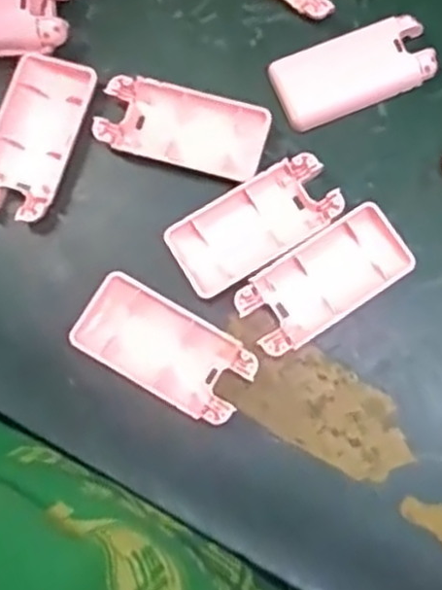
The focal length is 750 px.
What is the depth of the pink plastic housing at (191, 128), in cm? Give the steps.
Endpoints: (93, 118), (260, 161)
True size: about 9.9 cm
Size in the image = sqrt((260 - 93)^2 + (161 - 118)^2) = 172 px
Distance = focal length * true size / size in the image = 750 * 9.9 / 172 = 43.2 cm
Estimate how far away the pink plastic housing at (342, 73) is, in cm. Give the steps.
Endpoints: (282, 108), (434, 49)
True size: about 9.6 cm
Size in the image = sqrt((434 - 282)^2 + (108 - 49)^2) = 163 px
Distance = focal length * true size / size in the image = 750 * 9.6 / 163 = 44.2 cm
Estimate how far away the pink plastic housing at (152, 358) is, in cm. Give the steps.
Endpoints: (78, 318), (235, 410)
True size: about 9.8 cm
Size in the image = sqrt((235 - 78)^2 + (410 - 318)^2) = 182 px
Distance = focal length * true size / size in the image = 750 * 9.8 / 182 = 40.4 cm
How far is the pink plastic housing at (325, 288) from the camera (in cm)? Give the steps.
Endpoints: (257, 344), (405, 244)
True size: about 9.9 cm
Size in the image = sqrt((405 - 257)^2 + (344 - 244)^2) = 179 px
Distance = focal length * true size / size in the image = 750 * 9.9 / 179 = 41.5 cm
